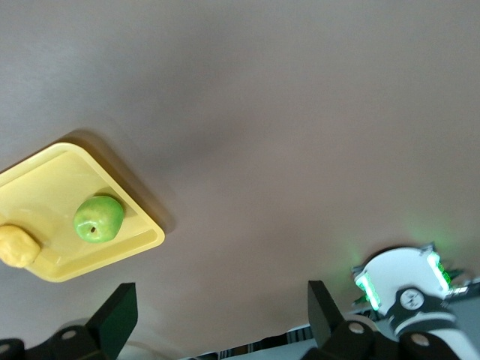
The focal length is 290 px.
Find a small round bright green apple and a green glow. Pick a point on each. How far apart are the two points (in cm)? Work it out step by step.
Small round bright green apple: at (99, 217), depth ≈ 48.5 cm
Green glow: at (364, 283), depth ≈ 66.9 cm
Difference in the image plane ≈ 55.2 cm
Depth difference = 66.9 − 48.5 = 18.4 cm
Distance = √(difference in the image plane² + depth difference²) = √(55.2² + 18.4²) = 58.2 cm
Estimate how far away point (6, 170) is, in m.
0.49
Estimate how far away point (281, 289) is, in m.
0.74
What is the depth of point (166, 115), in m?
0.44
